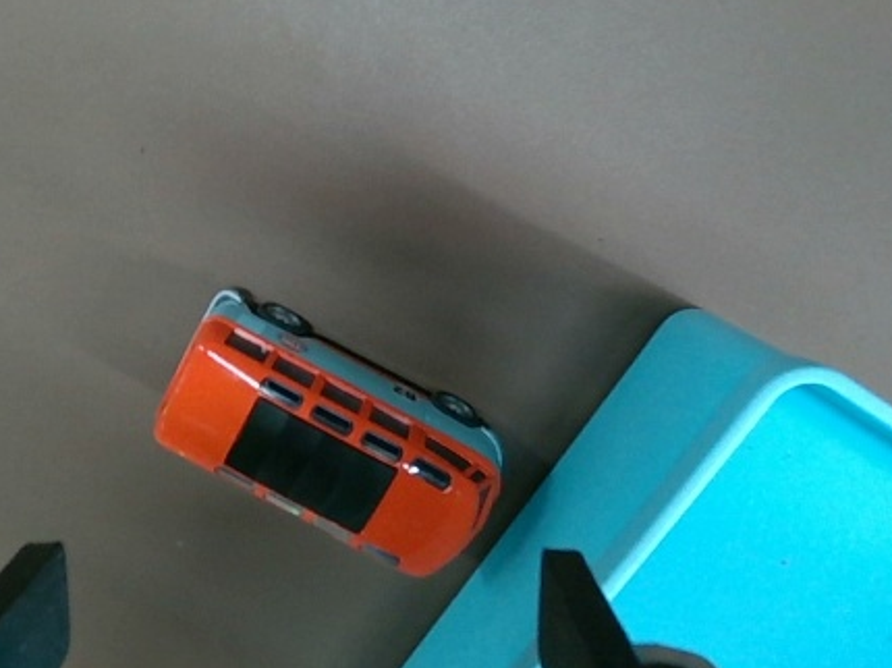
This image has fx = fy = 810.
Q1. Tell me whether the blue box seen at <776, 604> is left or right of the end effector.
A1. Looks like right.

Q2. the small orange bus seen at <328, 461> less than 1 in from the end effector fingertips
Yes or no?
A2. No.

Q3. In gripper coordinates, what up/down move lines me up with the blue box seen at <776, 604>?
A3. The gripper should go 8.2 cm down.

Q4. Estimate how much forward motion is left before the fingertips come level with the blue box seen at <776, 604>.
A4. Around 13.2 cm to go.

